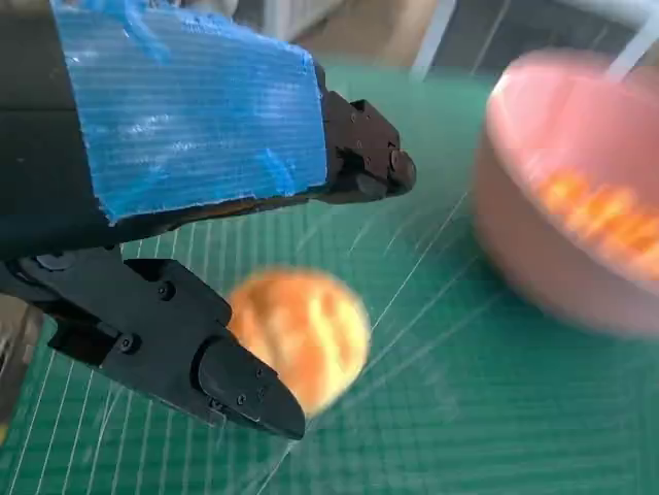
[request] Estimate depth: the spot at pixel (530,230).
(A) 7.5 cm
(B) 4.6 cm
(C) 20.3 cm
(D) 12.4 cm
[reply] C
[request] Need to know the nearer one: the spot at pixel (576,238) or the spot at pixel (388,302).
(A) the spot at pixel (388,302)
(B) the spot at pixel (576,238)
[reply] B
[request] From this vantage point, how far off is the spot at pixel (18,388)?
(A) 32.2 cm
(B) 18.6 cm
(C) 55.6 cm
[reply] B
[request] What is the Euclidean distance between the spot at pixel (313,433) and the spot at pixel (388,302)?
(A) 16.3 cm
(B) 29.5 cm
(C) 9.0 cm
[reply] C
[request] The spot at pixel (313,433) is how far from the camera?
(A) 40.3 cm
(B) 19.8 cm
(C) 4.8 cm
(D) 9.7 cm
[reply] B
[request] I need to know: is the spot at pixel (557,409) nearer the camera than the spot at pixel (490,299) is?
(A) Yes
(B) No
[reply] A
